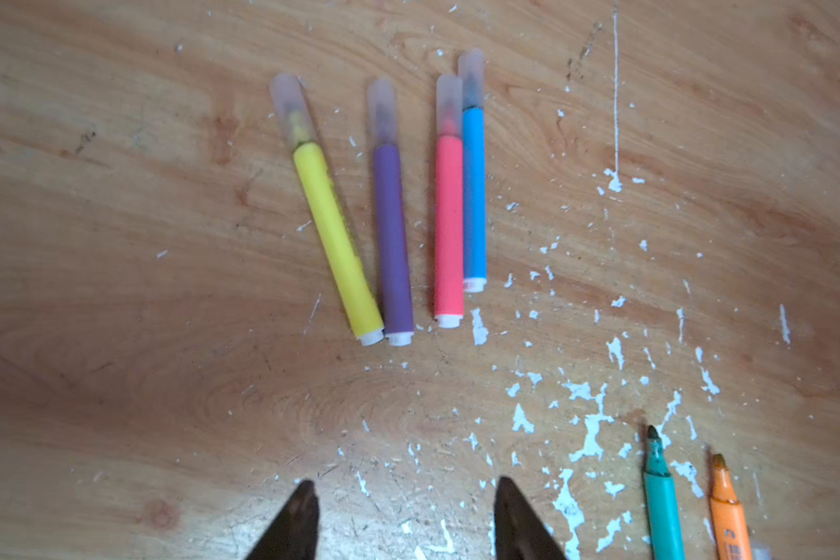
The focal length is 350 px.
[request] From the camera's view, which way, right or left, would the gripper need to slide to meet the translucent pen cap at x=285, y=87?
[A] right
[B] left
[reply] [B]
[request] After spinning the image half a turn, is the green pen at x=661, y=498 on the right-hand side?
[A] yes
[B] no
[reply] [B]
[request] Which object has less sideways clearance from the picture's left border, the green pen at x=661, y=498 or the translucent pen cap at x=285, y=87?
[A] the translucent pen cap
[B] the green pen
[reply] [A]
